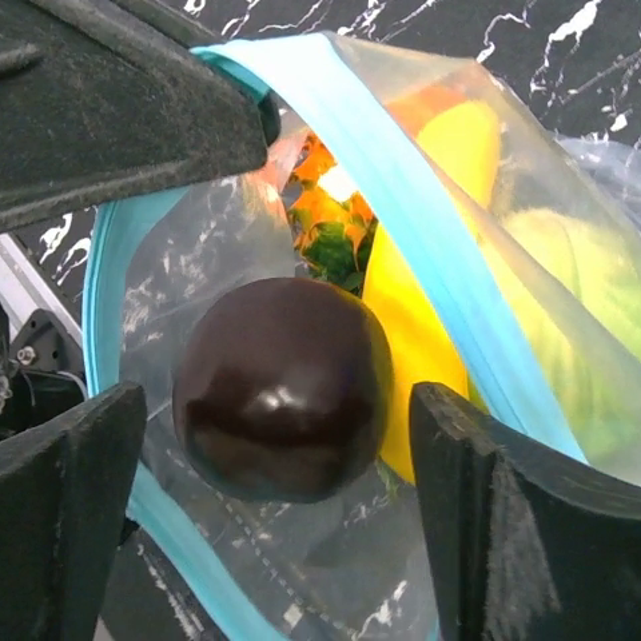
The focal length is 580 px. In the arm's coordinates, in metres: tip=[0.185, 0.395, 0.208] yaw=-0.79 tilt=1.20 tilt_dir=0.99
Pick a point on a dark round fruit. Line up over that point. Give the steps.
Dark round fruit: pixel (285, 373)
Where the gripper would land: (275, 393)
Error right in the image ~ 0.013 m
Error up in the image ~ 0.001 m
Image right, in the arm's axes = (cos(yaw), sin(yaw)) = (cos(-0.79), sin(-0.79)) = (0.704, -0.710)
Image up, in the arm's axes = (-sin(yaw), cos(yaw)) = (0.710, 0.704)
Move = error right * image right + error up * image up = 0.013 * (0.704, -0.710) + 0.001 * (0.710, 0.704) = (0.010, -0.009) m
Target = tip + move = (0.185, 0.395) + (0.010, -0.009) = (0.195, 0.386) m
Distance to move = sqrt(0.010**2 + (-0.009)**2) = 0.013 m
Lined up before the move (within 0.02 m)? 0.013 < 0.02, so yes
